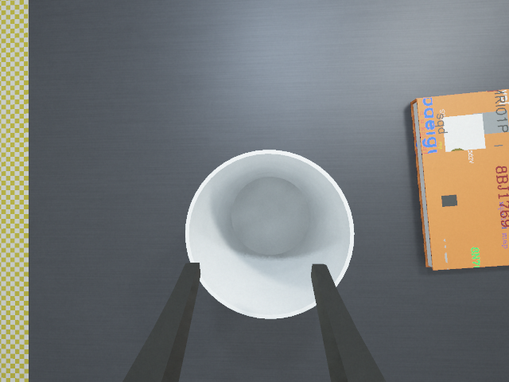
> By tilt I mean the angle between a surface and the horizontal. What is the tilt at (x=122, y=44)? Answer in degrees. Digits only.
0
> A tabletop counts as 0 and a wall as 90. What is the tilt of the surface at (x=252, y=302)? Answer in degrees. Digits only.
90
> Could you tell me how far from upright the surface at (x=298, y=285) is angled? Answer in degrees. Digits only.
1
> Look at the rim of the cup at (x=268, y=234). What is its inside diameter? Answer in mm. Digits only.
89
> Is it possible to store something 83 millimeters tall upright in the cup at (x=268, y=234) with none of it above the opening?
yes
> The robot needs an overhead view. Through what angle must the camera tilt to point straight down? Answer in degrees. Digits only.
4
